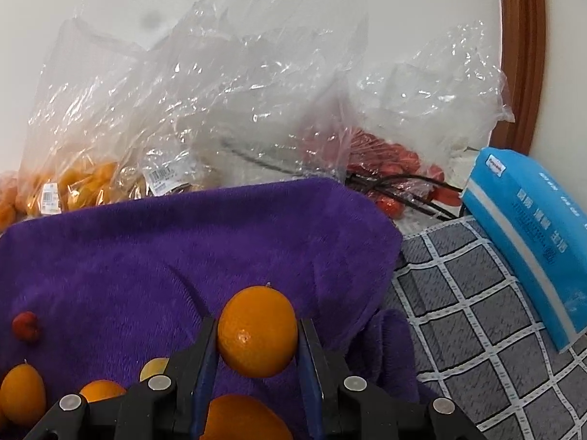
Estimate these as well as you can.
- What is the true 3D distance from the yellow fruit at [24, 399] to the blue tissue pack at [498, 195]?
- It's about 0.340 meters.
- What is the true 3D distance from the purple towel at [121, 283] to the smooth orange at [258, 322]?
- It's about 0.144 meters.
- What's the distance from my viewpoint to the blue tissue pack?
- 0.166 meters.
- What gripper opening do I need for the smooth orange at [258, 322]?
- Somewhere near 0.029 meters.
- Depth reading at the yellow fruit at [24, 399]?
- Roughly 0.116 meters from the viewpoint.
